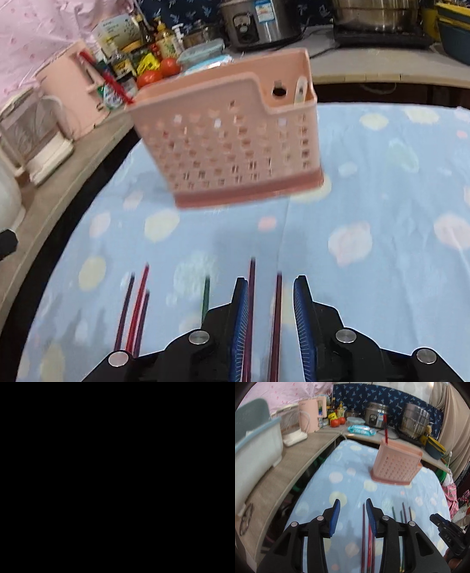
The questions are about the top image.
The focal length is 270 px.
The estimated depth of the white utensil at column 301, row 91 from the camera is 268 mm.
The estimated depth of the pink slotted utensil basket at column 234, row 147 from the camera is 264 mm.
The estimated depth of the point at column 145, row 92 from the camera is 281 mm.
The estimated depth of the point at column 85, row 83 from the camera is 597 mm.
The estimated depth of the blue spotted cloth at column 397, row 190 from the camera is 251 mm.
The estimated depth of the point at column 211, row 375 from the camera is 62 mm.
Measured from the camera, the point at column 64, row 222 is 412 mm away.
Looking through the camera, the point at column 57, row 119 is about 594 mm away.
